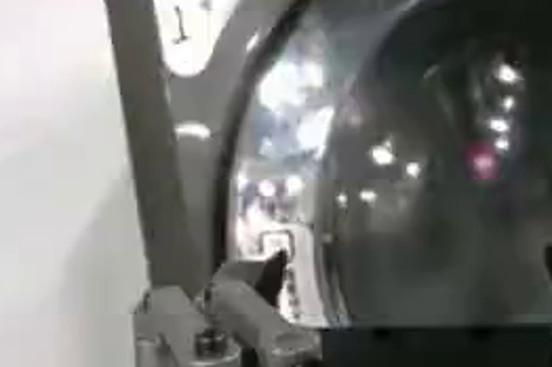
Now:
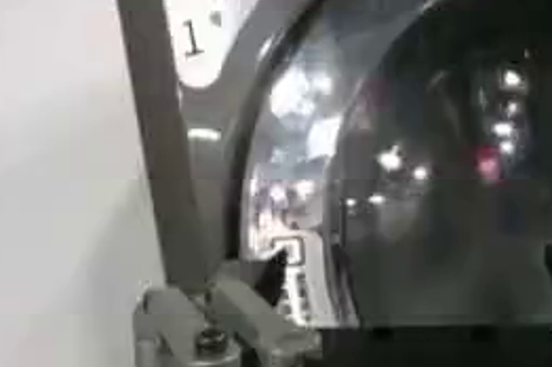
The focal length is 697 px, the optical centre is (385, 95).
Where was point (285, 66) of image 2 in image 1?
[275, 55]
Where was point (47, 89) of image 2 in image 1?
[34, 80]
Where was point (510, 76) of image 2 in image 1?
[507, 70]
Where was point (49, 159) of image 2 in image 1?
[35, 151]
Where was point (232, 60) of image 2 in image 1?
[221, 47]
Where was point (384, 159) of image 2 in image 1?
[376, 154]
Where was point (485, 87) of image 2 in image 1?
[482, 81]
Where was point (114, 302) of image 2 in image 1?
[101, 297]
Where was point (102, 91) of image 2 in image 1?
[90, 83]
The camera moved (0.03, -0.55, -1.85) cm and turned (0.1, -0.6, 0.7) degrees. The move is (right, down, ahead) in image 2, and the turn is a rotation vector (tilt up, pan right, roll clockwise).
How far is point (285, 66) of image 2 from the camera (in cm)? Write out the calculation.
In image 1: (275, 55)
Lens distortion: small
With the camera's turn undone = (275, 55) rotated by (-0.1, 0.6, -0.7) degrees = (282, 58)
Shift in y = 58 − 66 = -8 px, too small to triangulate
Depth ≈ 55.5 cm
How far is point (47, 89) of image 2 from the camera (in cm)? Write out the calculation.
In image 1: (34, 80)
Lens distortion: small
With the camera's turn undone = (34, 80) rotated by (-0.1, 0.6, -0.7) degrees = (43, 86)
Shift in x = 43 − 47 = -4 px, too small to triangulate
Depth ≈ 126.1 cm
